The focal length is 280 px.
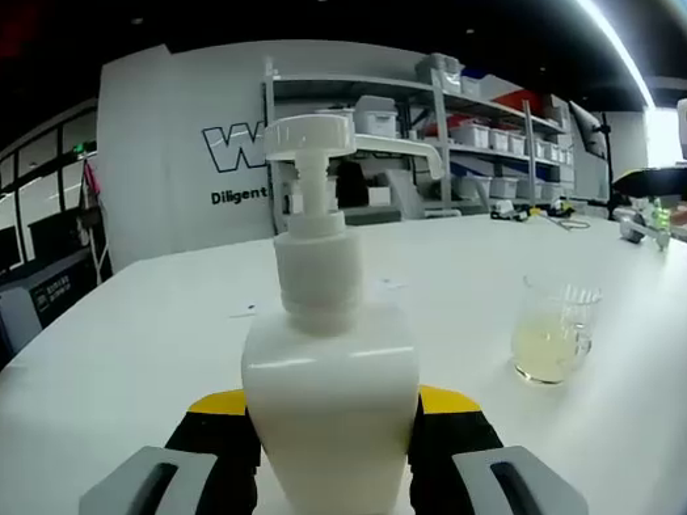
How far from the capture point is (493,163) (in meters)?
3.29

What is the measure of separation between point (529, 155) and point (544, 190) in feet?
2.27

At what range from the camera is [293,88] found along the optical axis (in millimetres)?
1997

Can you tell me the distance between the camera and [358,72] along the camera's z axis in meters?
2.44

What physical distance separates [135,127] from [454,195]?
332.2cm

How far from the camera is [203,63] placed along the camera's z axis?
1996 mm

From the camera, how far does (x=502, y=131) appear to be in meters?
2.55

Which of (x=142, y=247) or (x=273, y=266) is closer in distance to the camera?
(x=273, y=266)

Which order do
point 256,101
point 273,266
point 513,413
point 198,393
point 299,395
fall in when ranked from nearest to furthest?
point 299,395
point 513,413
point 198,393
point 273,266
point 256,101

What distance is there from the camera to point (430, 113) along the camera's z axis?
2.79 m

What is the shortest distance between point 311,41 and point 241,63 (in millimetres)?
749

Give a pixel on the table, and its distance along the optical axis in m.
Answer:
[146,347], 0.285 m

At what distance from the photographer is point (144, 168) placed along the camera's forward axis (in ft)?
6.53

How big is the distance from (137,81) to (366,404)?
3.10 metres

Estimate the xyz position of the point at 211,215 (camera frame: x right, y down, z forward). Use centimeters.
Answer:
(-124.8, -41.0, 242.0)

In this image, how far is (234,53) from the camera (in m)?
2.07

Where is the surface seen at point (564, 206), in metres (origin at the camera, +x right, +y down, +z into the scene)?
(1.163, -0.283, 1.104)
